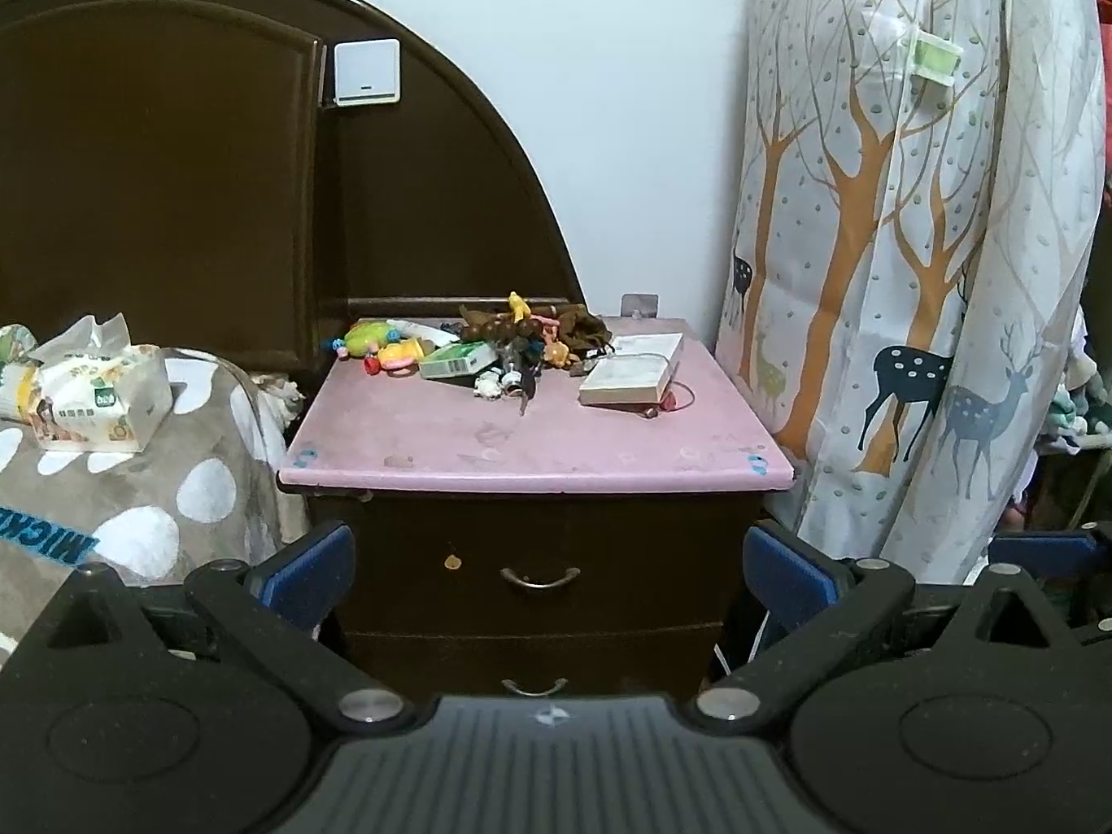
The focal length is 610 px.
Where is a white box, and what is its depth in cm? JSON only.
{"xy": [630, 369], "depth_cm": 65.6}
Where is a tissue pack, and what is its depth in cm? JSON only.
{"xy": [101, 397], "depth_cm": 43.0}
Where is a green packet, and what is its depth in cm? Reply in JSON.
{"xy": [458, 358], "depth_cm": 63.7}
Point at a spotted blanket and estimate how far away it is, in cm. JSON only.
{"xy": [149, 488], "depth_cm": 42.3}
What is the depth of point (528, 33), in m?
0.69
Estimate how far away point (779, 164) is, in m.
0.55
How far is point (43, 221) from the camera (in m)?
0.58
